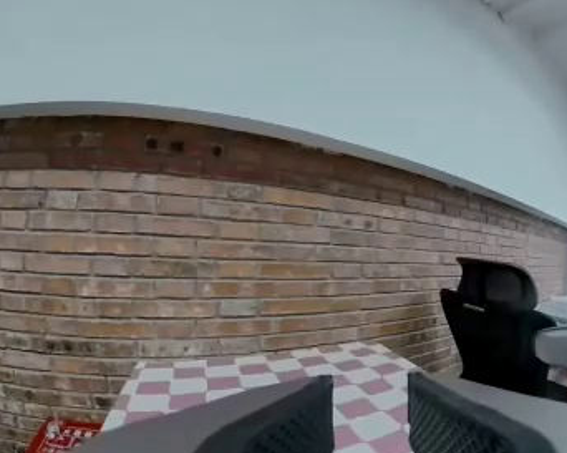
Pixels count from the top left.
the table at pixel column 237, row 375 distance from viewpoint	63.4 centimeters.
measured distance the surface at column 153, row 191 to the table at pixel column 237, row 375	56.1 centimeters.
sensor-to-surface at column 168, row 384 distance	57.8 centimeters.
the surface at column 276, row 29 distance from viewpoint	69.7 centimeters.
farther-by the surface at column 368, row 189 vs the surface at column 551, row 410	85.2 centimeters.
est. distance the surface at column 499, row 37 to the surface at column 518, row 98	43.6 centimeters.
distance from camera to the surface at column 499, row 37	100.2 centimeters.
